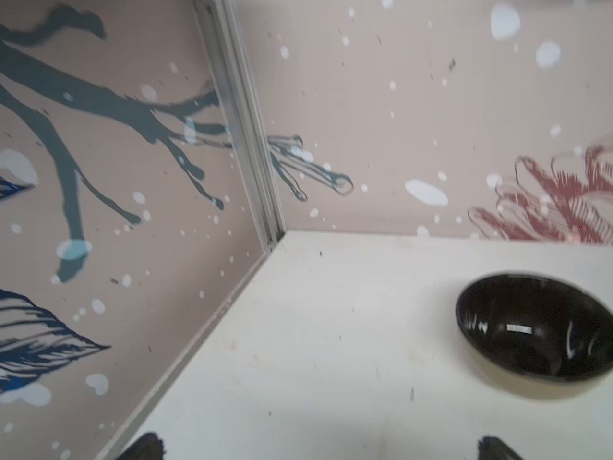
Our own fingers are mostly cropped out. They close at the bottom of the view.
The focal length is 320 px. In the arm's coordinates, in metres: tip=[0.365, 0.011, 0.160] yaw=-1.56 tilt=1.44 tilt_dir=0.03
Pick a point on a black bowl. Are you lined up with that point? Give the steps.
Black bowl: pixel (540, 333)
Going straight down, the gripper lands: below the image
Offset right in the image ~ 0.174 m
Offset up in the image ~ 0.153 m
Image right, in the arm's axes = (cos(yaw), sin(yaw)) = (cos(-1.56), sin(-1.56)) = (0.011, -1.000)
Image up, in the arm's axes = (-sin(yaw), cos(yaw)) = (1.000, 0.011)
Move = offset right * image right + offset up * image up = 0.174 * (0.011, -1.000) + 0.153 * (1.000, 0.011) = (0.155, -0.172) m
Target = tip + move = (0.365, 0.011) + (0.155, -0.172) = (0.520, -0.161) m
Distance to move = sqrt(0.155**2 + (-0.172)**2) = 0.232 m
Lined up (within 0.02 m)? 0.232 >= 0.02, so no
